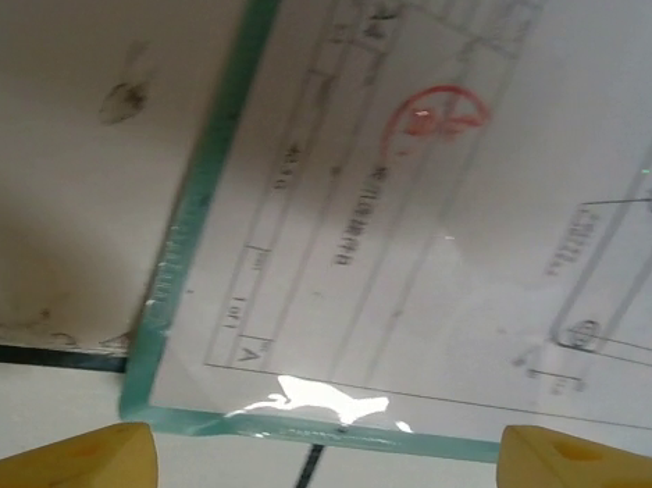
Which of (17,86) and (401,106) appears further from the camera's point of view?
(401,106)

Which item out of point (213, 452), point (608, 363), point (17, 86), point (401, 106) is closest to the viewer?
point (17, 86)

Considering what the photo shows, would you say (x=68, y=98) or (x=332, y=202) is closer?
(x=68, y=98)

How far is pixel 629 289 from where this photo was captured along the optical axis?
147mm

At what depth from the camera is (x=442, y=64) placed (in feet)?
0.35

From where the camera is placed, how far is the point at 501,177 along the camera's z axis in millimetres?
120

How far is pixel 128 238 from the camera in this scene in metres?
0.10

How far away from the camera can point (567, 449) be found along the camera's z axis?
0.08 meters

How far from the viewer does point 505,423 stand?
0.15 meters

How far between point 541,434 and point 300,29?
0.08 metres

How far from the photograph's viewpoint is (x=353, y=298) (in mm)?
121

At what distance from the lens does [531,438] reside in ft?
0.27

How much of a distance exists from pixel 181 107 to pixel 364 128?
0.113 feet

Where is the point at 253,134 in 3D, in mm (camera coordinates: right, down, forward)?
(-13, -20, 99)

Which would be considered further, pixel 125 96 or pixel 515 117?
pixel 515 117

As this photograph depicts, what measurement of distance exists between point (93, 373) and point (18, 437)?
0.067 ft

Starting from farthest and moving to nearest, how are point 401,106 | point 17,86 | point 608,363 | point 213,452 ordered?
point 608,363, point 213,452, point 401,106, point 17,86

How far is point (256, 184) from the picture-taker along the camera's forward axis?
10.3cm

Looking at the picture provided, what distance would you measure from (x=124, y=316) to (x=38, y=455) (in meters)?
0.03

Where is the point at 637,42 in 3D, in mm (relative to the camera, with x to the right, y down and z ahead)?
(66, -43, 117)

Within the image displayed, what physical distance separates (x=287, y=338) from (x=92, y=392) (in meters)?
0.04

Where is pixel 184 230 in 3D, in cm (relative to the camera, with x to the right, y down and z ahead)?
(-2.7, -0.3, 10.3)

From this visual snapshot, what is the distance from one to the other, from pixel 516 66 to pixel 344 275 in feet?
0.18
